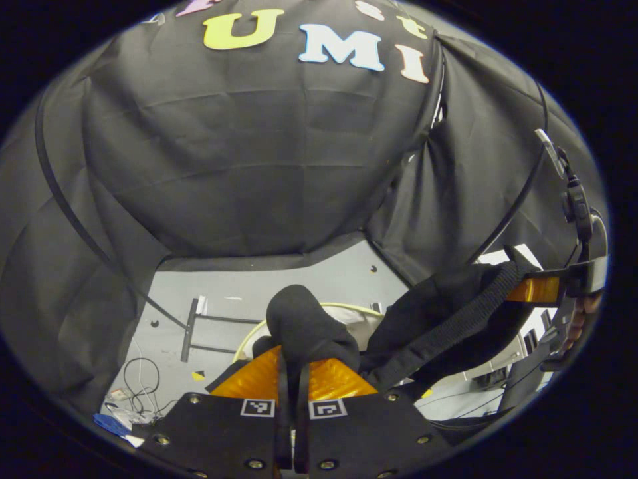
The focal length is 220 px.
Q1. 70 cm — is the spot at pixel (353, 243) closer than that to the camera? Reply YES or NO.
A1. NO.

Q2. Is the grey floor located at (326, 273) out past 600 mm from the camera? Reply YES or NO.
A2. YES.

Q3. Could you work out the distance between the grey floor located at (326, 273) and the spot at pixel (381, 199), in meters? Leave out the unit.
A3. 0.475

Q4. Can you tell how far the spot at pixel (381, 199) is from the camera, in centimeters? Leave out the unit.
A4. 96.7

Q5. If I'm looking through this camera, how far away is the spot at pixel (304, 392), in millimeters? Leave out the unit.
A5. 74

